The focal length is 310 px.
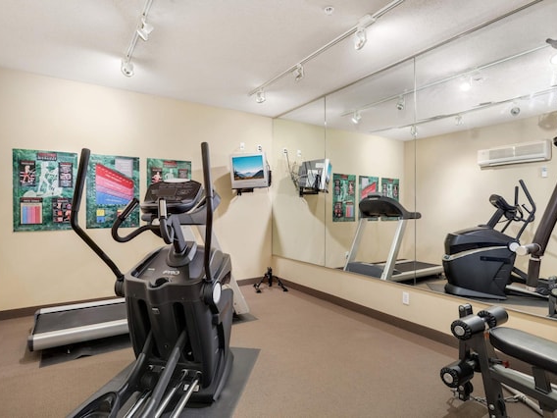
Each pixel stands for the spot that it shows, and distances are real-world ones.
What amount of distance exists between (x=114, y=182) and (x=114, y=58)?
5.01ft

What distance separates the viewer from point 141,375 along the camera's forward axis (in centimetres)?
192

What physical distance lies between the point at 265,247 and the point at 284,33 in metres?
3.40

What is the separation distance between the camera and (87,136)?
3.80 m

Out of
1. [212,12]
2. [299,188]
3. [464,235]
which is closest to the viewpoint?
[212,12]

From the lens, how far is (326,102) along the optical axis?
14.8 ft

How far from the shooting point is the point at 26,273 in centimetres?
348

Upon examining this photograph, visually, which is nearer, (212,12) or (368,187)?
(212,12)

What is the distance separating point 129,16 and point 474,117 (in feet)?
11.5

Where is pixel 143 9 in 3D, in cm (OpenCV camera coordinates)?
(-107, -158, 240)

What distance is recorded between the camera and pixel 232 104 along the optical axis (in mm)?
4712

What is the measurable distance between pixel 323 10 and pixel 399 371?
116 inches

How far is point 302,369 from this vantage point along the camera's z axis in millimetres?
2495

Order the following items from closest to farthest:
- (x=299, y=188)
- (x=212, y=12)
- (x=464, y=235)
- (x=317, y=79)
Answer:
(x=212, y=12), (x=464, y=235), (x=317, y=79), (x=299, y=188)

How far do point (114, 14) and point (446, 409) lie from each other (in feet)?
12.4

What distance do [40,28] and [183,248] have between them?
2417 mm

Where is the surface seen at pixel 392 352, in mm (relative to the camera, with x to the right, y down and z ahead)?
(1019, 1285, 2783)

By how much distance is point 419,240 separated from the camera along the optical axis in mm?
3677

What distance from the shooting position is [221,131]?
4.84 metres

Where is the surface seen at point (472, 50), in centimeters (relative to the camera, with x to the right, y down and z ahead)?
(187, -153, 303)

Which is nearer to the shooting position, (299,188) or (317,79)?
(317,79)

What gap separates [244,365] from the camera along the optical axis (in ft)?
8.29

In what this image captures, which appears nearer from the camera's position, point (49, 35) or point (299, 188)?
point (49, 35)
